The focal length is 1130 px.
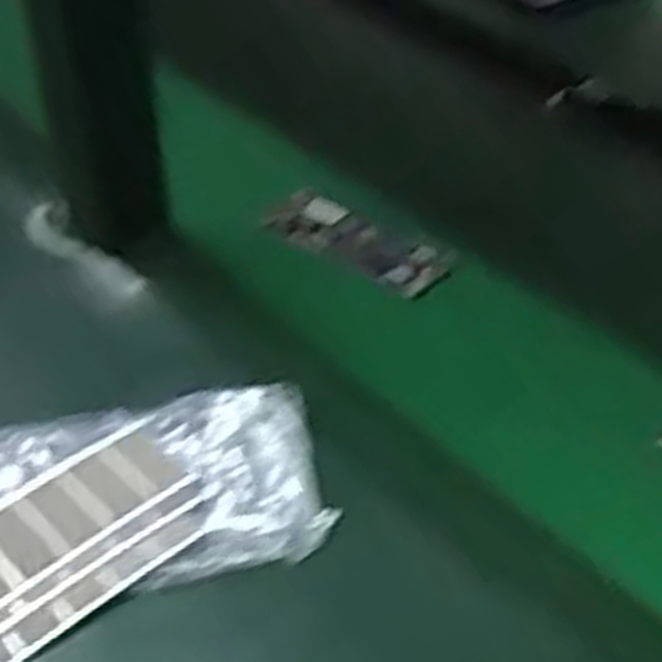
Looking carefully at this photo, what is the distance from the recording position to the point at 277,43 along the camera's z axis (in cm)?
124.8

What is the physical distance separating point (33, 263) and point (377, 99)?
770mm

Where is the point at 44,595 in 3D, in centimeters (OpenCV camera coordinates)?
(-11.7, 10.9, 47.6)

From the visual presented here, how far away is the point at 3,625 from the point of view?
0.468 metres

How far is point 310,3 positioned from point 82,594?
2.768 ft

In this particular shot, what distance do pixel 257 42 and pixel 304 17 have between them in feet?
0.210

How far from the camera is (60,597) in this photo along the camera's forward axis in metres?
0.474

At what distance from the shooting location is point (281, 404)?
0.541 meters

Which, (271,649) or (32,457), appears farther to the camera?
(32,457)

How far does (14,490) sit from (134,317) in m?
0.148

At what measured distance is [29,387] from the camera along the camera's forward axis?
63.7 centimetres

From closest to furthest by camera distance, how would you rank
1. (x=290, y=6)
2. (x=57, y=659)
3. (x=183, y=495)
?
1. (x=57, y=659)
2. (x=183, y=495)
3. (x=290, y=6)

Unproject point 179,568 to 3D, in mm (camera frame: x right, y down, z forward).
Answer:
(-64, 101, 485)

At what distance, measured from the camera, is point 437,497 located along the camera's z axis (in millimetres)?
494

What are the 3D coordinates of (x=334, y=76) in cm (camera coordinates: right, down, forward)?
(0.5, -29.3, 131.5)

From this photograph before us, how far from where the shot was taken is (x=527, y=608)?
461mm

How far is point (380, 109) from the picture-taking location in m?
1.379

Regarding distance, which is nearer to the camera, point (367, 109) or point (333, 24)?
point (333, 24)

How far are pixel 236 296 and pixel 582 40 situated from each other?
0.807 metres

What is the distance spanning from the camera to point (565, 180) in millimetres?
806

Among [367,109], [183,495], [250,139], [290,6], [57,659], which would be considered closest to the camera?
[57,659]

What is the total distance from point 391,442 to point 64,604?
15.7 cm

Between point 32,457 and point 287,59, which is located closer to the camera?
point 32,457
